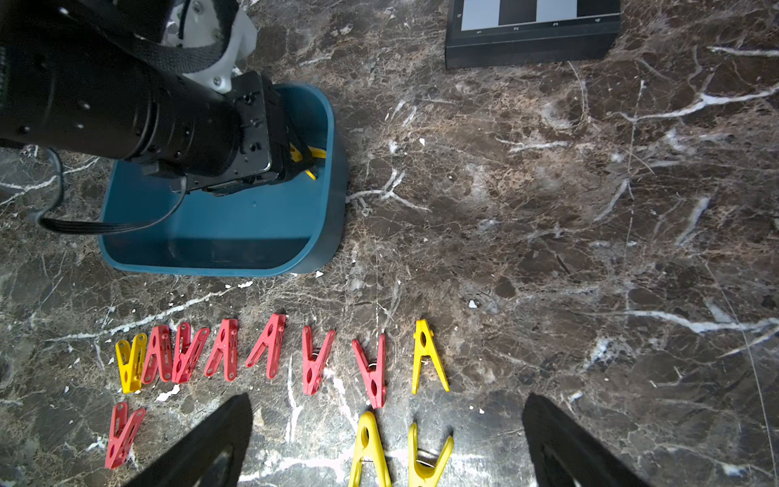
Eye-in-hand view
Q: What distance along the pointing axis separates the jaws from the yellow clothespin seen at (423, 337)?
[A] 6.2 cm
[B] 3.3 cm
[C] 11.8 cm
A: [C]
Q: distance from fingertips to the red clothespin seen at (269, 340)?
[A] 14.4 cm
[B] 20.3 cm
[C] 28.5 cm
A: [B]
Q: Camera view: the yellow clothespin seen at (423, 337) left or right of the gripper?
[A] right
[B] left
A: [A]
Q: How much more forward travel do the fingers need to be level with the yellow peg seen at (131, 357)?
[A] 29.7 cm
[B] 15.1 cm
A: [B]
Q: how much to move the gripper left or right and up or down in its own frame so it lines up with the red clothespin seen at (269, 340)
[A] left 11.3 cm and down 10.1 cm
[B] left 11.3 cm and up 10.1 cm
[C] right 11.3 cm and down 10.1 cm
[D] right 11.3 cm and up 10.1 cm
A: [A]
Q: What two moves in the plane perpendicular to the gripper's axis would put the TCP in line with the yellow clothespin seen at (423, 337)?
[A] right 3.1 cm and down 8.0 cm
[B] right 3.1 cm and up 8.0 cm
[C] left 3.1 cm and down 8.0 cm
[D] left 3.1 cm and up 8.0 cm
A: [A]
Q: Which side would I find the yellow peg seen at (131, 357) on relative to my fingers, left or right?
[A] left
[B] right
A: [A]
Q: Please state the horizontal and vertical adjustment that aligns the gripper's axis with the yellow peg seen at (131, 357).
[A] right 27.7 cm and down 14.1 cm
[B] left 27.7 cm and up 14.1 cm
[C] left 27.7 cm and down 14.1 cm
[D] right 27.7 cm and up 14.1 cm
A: [C]
